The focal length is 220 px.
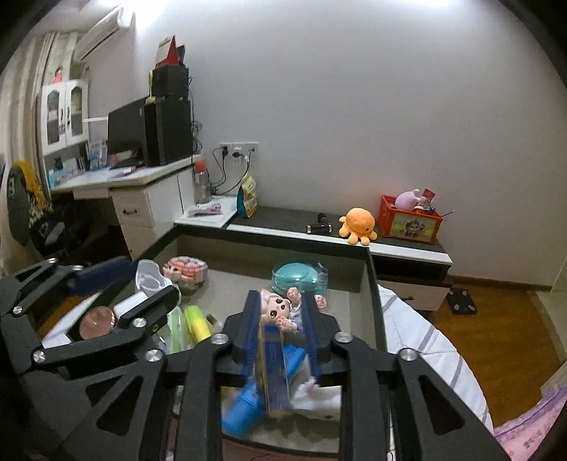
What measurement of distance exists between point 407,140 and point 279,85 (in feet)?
2.472

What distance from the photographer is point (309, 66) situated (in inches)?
34.08

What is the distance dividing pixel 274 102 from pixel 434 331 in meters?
1.209

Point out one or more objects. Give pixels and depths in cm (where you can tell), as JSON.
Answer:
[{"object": "pink packet", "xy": [186, 268], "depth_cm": 24.7}, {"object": "doll", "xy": [278, 309], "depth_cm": 20.1}, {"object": "orange plush octopus", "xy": [358, 223], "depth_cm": 95.3}, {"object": "teal round container", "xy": [296, 278], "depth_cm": 24.1}, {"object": "blue box", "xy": [273, 369]}, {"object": "red crate", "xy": [409, 222], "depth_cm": 96.3}]

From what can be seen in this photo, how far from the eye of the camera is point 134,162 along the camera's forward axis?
3.719ft

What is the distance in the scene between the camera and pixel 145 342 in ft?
0.265

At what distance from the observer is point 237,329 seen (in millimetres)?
83

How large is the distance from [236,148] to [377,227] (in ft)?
3.018

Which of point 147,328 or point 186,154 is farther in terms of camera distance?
point 186,154

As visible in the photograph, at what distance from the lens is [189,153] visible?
114.8 cm

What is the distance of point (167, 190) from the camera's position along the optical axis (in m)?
0.986

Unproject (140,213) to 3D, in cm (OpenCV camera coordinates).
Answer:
(-67.7, -14.2, 90.4)

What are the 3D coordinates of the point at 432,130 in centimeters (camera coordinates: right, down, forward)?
(85.0, -62.3, 87.2)

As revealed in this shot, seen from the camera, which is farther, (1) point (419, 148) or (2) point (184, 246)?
(1) point (419, 148)

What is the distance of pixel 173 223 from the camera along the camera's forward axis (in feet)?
3.529

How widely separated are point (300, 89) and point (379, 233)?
0.869 m

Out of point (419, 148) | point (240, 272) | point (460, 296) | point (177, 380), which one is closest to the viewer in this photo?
point (177, 380)

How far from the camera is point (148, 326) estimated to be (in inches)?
3.54
